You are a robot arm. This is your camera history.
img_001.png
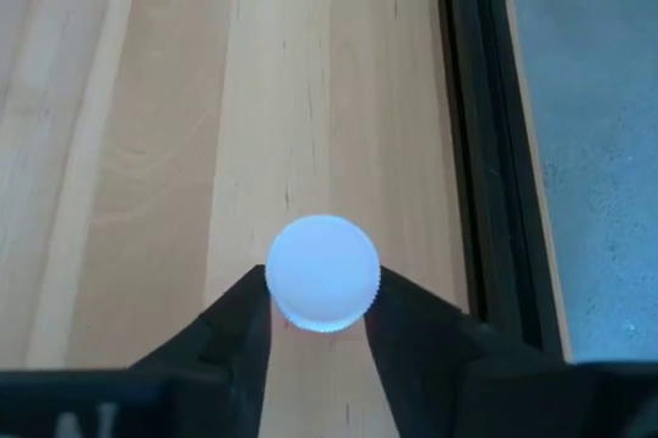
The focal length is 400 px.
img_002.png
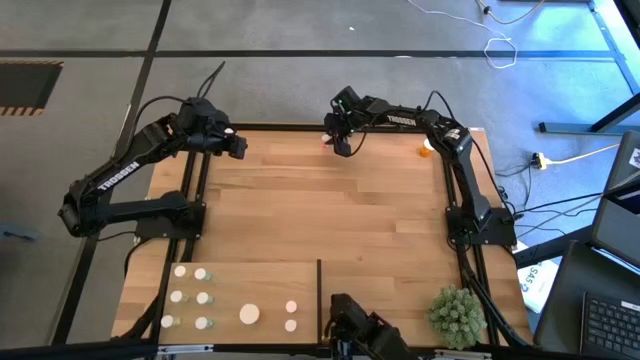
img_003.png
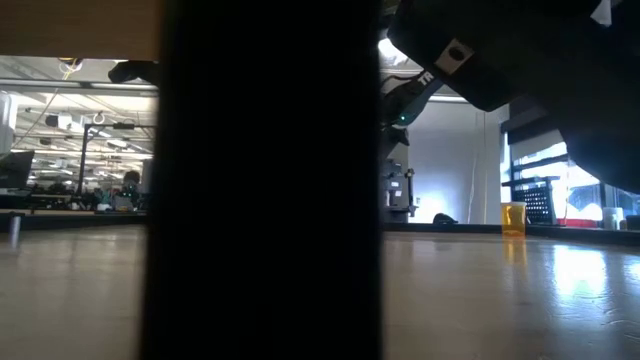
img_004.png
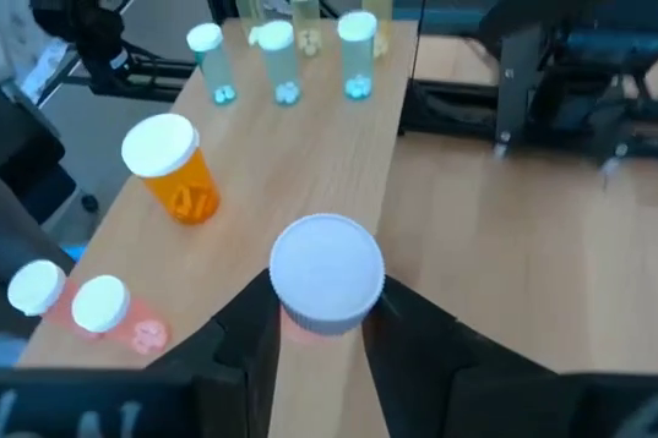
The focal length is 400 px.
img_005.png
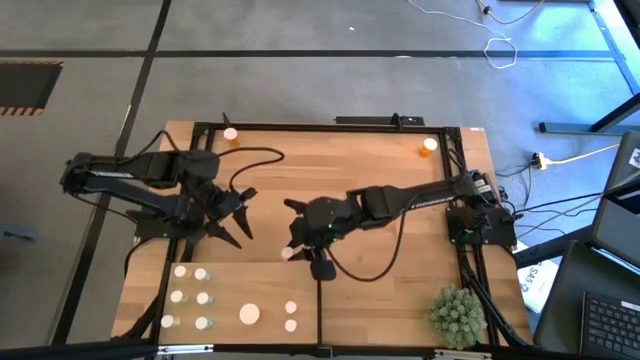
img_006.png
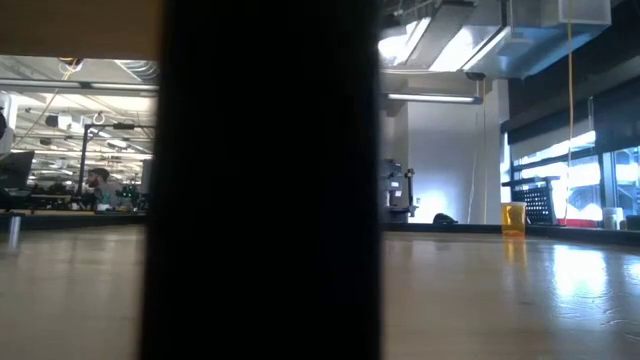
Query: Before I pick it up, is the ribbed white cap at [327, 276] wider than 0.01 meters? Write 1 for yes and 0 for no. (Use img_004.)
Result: 1
